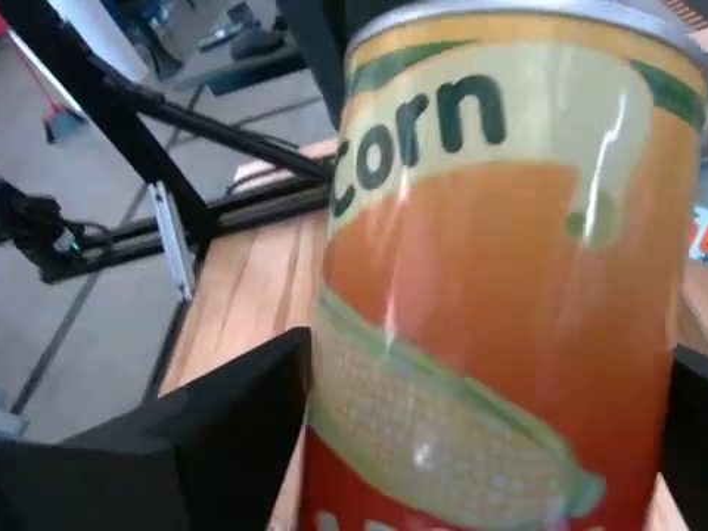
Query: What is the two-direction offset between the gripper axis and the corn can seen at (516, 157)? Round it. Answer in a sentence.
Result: Go 0 inches right and 2 inches up.
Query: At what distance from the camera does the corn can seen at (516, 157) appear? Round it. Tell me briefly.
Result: 3 inches from the camera.
